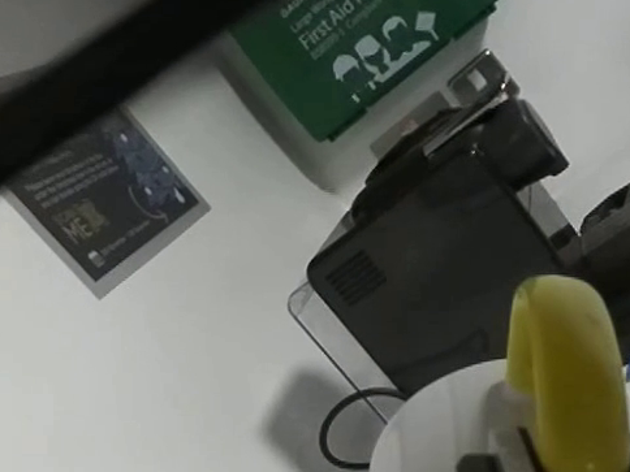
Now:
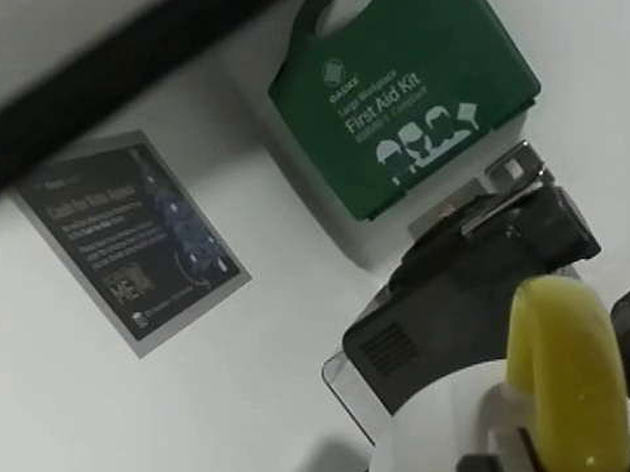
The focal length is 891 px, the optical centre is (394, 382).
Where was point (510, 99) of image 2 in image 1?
[470, 6]
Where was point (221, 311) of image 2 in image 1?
[181, 244]
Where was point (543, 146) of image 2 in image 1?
[505, 54]
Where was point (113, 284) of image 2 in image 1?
[65, 222]
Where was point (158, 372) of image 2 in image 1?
[118, 312]
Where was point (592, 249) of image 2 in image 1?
[560, 164]
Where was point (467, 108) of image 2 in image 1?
[426, 18]
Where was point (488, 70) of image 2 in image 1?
out of view
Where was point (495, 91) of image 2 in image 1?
out of view
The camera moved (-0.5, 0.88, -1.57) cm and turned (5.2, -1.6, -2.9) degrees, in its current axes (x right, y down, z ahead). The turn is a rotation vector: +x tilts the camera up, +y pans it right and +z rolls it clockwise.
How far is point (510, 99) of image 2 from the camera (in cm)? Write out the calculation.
Match in image 1: (470, 6)
Lens distortion: small
With the camera's turn undone = (470, 6) rotated by (-5.2, 1.6, 2.9) degrees = (509, 102)
Disparity in y = 102 - 99 = 3 px, too small to triangulate
Estimated depth ≈ 128.4 cm
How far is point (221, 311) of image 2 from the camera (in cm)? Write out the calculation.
Match in image 1: (181, 244)
Lens distortion: small
With the camera's turn undone = (181, 244) rotated by (-5.2, 1.6, 2.9) degrees = (214, 317)
Disparity in x = 214 - 221 = -7 px, too small to triangulate
Estimated depth ≈ 103.8 cm
